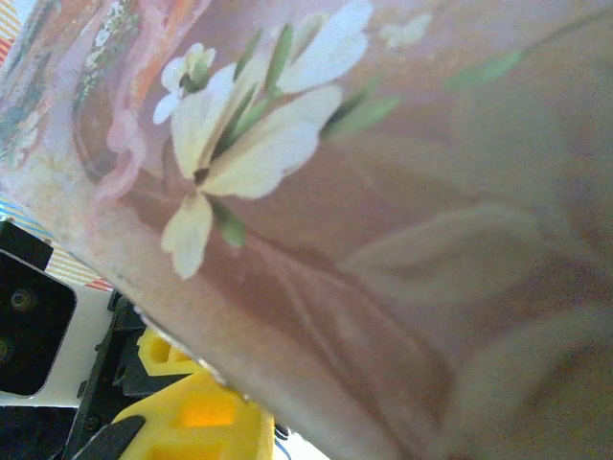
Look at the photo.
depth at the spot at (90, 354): 156 mm.
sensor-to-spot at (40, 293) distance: 137 mm.
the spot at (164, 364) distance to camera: 136 mm.
